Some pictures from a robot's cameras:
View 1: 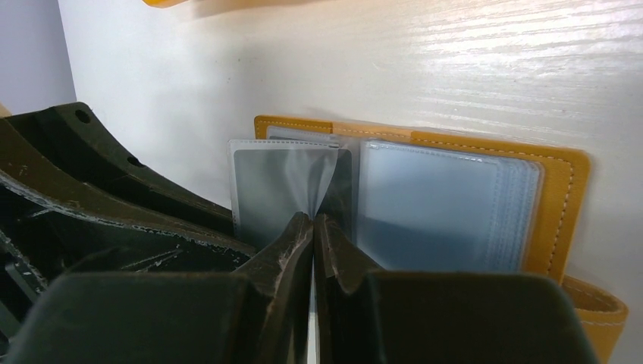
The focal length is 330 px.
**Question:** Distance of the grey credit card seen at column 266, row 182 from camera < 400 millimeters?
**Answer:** yes

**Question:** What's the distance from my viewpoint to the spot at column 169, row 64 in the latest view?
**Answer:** 278 millimeters

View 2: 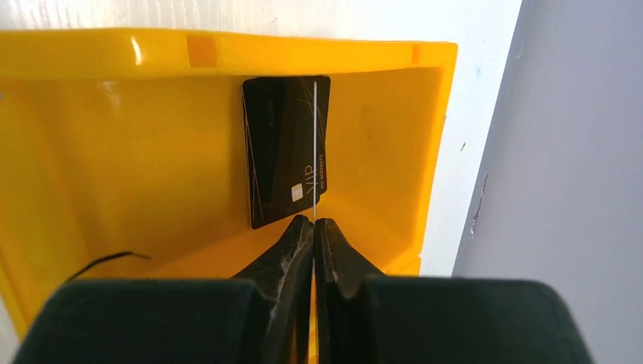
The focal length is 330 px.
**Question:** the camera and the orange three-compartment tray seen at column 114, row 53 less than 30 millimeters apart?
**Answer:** no

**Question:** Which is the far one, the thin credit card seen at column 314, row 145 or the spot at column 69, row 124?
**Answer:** the thin credit card seen at column 314, row 145

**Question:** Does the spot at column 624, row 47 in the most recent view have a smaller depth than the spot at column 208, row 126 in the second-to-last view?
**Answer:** no

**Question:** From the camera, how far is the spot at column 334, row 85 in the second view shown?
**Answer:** 191 millimeters

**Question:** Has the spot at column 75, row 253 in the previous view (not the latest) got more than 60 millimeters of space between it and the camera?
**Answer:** yes

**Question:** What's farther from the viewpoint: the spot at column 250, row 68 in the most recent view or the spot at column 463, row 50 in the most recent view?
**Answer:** the spot at column 463, row 50 in the most recent view

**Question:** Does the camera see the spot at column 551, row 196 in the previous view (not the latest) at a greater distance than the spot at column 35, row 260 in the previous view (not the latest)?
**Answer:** no

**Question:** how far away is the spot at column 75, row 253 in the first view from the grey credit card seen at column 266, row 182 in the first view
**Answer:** 87 millimeters

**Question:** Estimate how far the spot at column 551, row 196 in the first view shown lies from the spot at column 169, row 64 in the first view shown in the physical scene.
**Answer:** 286 millimeters

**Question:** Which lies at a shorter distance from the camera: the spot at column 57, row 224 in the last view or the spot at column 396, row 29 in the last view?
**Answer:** the spot at column 57, row 224 in the last view

